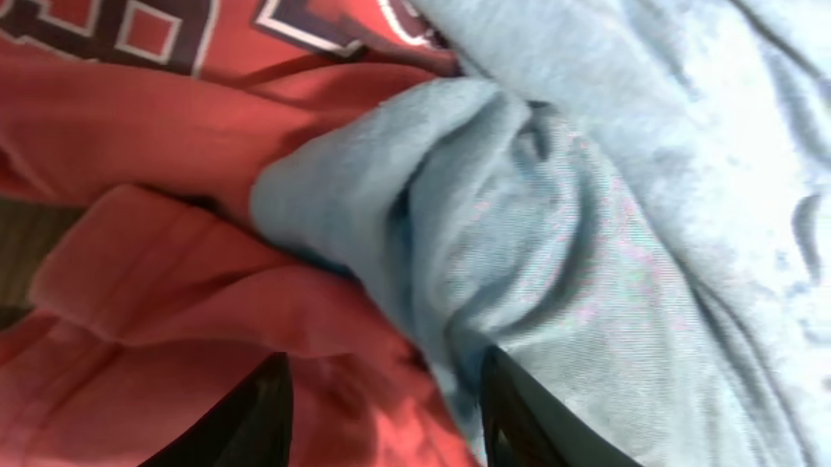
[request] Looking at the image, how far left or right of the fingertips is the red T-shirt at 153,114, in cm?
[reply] 5.5 cm left
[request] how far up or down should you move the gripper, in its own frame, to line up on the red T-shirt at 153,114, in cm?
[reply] 5.0 cm up
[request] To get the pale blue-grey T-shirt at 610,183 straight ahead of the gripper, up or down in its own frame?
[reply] Up
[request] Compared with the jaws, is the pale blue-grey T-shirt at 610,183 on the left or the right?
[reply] Right
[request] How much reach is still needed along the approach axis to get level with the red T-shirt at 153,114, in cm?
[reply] 3.6 cm
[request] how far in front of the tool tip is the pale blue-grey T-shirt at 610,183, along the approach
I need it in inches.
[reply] 1.1 in
